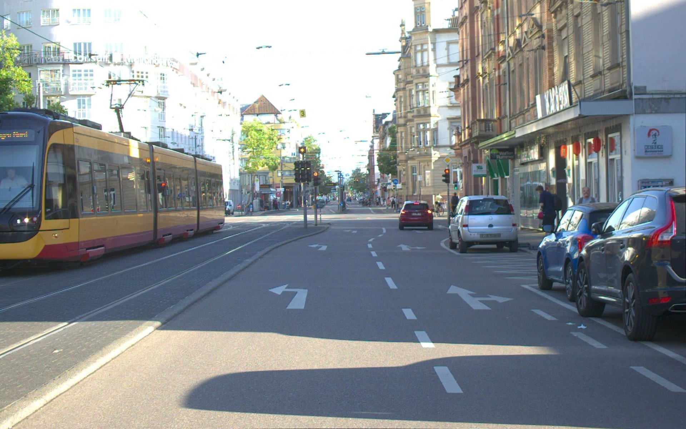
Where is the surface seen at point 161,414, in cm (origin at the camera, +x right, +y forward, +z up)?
(-138, 944, -156)

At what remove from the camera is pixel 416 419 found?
9238 mm

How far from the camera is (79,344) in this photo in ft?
45.7

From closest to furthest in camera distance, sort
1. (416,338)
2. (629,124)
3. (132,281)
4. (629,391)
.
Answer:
(629,391) < (416,338) < (132,281) < (629,124)

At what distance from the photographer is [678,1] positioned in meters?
32.5

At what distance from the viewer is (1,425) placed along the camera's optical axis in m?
8.76

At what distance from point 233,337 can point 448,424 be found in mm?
5945

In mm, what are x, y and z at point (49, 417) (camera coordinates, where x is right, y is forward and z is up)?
(-2164, 9092, -1529)

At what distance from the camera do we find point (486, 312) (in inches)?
696

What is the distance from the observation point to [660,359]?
12.6 meters

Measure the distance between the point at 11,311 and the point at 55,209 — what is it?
288 inches

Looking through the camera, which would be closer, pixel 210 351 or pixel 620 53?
pixel 210 351

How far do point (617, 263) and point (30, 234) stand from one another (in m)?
14.2

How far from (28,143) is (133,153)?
22.7 ft

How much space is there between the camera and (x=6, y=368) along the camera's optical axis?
12015 millimetres

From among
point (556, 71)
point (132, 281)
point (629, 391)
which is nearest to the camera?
point (629, 391)

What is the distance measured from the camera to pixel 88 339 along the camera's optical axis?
1428cm

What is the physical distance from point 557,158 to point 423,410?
36.8 m

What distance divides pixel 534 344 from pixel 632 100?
20.1 meters

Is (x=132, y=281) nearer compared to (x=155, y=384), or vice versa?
(x=155, y=384)

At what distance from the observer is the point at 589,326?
51.8 feet

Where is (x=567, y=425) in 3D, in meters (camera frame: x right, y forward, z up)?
(1.65, 8.94, -1.56)

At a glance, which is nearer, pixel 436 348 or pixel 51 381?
pixel 51 381
